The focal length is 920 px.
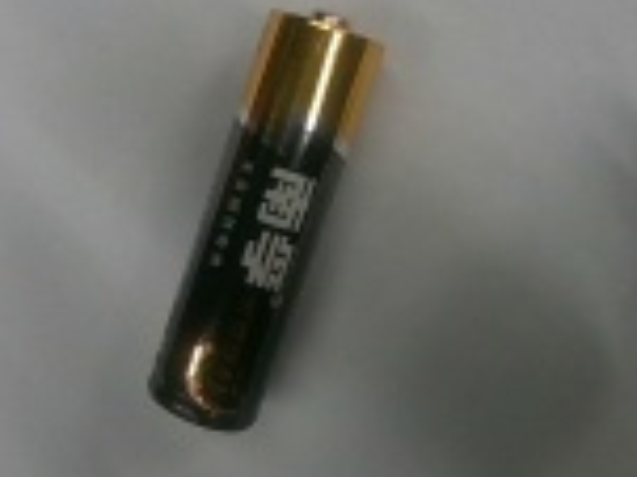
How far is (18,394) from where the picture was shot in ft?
0.42

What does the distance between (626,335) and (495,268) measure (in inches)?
0.68

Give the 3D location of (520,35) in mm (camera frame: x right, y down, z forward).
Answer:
(24, -25, 111)

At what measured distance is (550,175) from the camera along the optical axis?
0.371ft

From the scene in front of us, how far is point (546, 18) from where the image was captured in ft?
0.36

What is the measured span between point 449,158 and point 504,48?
1.5cm

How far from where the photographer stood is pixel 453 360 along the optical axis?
0.12 meters

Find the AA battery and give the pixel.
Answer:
[267, 221]

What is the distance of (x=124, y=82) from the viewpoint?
0.12 metres

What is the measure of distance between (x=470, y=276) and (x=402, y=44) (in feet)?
0.10

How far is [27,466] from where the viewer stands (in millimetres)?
128

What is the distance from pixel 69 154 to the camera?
121 mm

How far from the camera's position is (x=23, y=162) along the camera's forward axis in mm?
122

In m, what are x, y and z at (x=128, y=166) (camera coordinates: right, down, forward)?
(-0.025, -0.010, 0.120)

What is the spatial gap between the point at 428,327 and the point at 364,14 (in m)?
0.04
